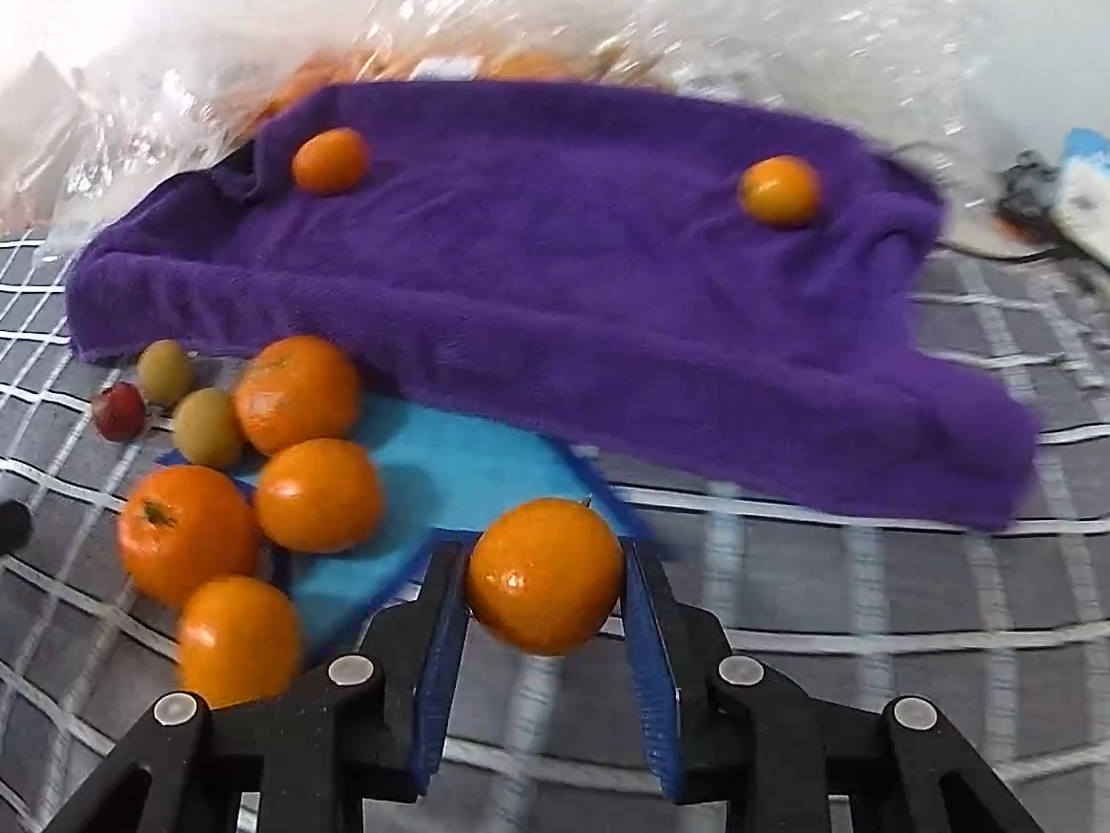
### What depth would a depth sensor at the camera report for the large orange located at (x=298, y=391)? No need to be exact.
Its depth is about 16 cm.

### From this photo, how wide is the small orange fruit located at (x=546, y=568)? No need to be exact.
About 3 cm.

